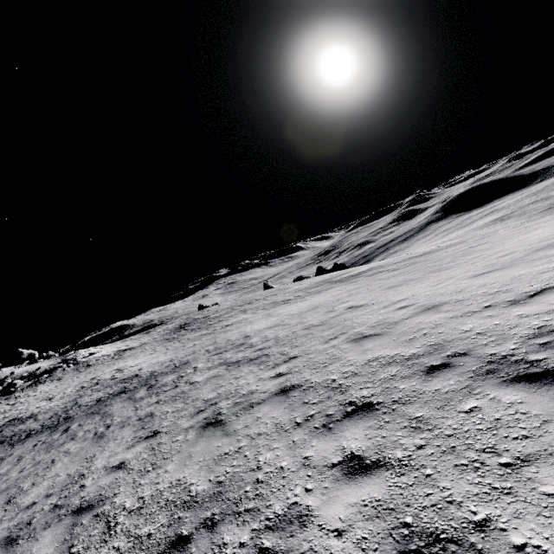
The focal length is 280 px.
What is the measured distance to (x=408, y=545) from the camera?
209 cm

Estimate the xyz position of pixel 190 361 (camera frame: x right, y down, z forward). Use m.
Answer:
(-4.73, 4.64, 15.23)

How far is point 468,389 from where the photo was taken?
3449mm

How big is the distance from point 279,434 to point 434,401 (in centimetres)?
239

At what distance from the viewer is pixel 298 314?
15.1 metres

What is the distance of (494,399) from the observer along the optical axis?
10.1 feet

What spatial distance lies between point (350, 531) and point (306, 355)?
5365 mm

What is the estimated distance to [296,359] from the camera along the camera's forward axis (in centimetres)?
784

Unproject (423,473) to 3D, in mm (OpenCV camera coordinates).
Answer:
(1395, 1864, 2633)

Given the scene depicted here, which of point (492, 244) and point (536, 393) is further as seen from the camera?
point (492, 244)

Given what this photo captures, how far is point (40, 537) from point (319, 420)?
210 inches

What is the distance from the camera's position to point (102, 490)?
18.0 feet

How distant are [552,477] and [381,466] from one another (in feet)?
4.63

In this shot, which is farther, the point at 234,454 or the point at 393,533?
the point at 234,454

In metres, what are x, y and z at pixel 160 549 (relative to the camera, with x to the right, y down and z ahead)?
(-1.40, 3.27, 3.33)

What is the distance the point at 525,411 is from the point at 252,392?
535cm

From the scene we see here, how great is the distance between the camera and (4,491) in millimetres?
8086

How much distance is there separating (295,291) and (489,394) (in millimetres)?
24488

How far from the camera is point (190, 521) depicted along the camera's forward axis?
3535 mm

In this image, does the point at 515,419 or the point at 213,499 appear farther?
the point at 213,499

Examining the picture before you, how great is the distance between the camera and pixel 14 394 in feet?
112

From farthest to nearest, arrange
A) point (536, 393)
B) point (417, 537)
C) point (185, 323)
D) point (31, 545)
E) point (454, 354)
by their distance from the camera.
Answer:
point (185, 323) > point (31, 545) > point (454, 354) > point (536, 393) > point (417, 537)

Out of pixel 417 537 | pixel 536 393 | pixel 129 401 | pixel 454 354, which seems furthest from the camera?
pixel 129 401
